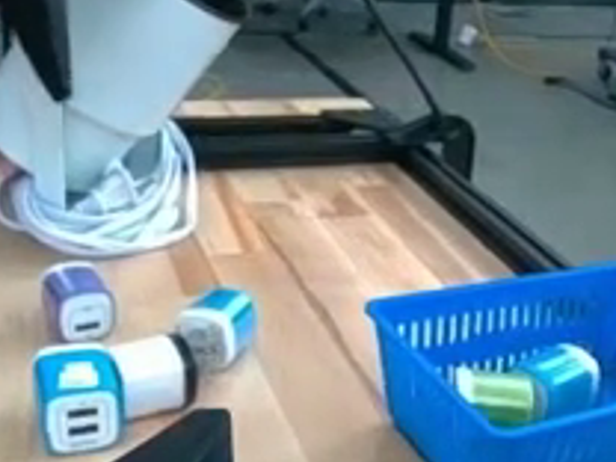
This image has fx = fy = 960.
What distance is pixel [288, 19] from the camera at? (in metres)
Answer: 5.432 m
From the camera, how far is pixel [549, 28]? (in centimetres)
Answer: 523.8 cm
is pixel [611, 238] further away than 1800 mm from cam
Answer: yes
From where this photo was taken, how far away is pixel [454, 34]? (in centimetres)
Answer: 526.5 cm
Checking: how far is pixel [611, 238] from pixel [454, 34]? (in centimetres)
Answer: 252.7 cm
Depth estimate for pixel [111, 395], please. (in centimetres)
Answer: 41.0 cm
